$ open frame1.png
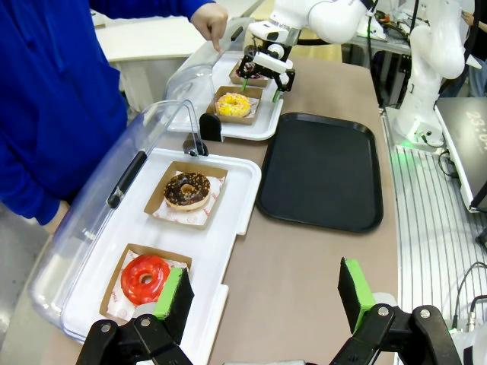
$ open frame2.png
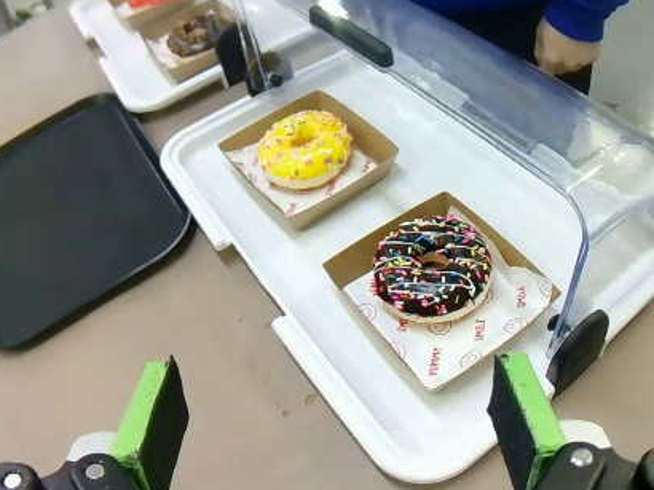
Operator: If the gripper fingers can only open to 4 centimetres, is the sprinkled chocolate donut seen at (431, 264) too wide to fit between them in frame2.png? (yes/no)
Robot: yes
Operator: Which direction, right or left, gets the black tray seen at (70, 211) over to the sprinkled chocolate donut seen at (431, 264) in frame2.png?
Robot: right
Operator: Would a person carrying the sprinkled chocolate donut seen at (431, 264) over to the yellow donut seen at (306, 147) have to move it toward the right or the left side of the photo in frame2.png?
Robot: left
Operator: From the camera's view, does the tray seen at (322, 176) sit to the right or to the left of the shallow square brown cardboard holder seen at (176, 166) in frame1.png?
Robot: right
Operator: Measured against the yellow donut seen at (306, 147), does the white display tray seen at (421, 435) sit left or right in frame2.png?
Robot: right
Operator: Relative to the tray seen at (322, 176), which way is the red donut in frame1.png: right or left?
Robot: left
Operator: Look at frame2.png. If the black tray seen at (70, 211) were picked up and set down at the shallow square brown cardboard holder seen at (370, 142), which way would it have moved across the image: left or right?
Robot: right
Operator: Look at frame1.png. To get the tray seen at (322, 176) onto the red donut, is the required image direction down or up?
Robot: down
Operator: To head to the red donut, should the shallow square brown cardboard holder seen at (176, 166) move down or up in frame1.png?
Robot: down
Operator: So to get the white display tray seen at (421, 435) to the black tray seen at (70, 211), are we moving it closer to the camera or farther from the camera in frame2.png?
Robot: farther
